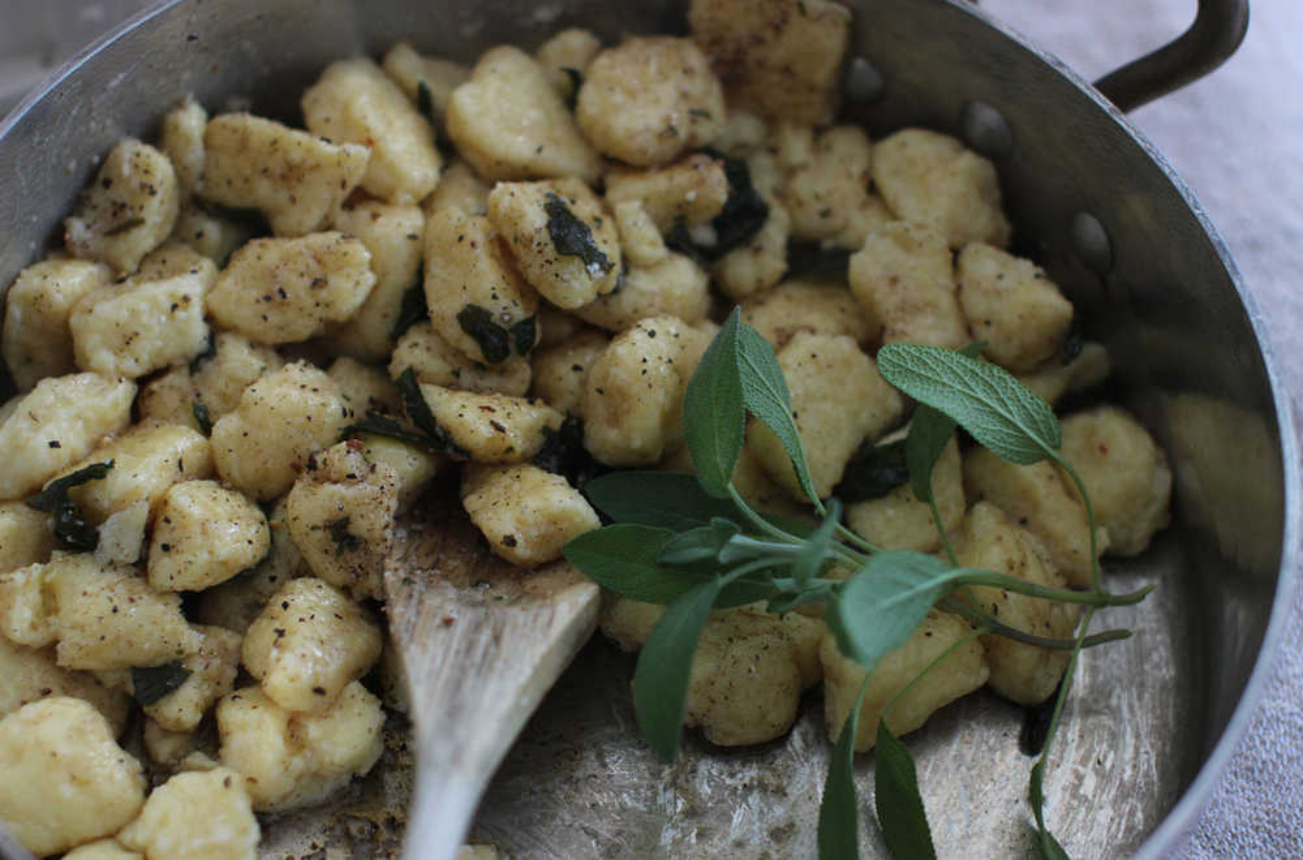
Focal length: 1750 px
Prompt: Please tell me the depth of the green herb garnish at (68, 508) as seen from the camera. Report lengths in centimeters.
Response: 30.7 cm or so.

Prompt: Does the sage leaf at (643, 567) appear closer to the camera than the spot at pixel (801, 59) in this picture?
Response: Yes.

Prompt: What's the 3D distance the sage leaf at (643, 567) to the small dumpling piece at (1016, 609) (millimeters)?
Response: I get 73 mm.

